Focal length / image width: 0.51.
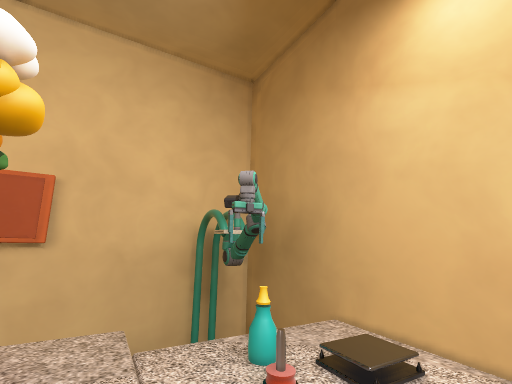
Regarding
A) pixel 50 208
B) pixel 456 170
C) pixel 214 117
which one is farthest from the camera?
pixel 214 117

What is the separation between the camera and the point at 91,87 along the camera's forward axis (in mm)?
2065

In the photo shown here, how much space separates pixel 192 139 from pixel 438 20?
1856mm

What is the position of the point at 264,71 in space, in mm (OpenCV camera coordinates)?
(83, -1172, 2635)

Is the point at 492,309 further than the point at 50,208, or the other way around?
the point at 50,208

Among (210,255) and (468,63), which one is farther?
(210,255)

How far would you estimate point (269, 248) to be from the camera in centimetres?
222.4

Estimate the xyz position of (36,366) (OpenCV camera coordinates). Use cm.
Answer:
(-74.2, 59.0, 91.6)

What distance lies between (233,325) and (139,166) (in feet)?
5.136

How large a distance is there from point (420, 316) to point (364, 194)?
618 mm

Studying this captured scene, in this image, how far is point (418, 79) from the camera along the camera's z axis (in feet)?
4.200

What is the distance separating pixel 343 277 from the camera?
1.537 m

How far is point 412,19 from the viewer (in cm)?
134.0

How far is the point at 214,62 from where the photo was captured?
8.268 feet

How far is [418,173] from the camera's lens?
4.043 ft

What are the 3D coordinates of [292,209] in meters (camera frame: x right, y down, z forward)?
(0.271, 0.130, 2.013)

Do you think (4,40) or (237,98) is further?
(237,98)

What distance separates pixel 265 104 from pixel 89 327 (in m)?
2.246

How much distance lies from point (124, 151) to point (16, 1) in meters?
1.232

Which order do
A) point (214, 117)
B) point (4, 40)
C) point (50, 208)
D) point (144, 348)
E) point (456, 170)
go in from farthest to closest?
point (214, 117) → point (144, 348) → point (50, 208) → point (456, 170) → point (4, 40)

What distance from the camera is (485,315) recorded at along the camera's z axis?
3.182 ft

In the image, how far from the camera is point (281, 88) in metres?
2.330

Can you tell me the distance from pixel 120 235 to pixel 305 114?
1.645 meters
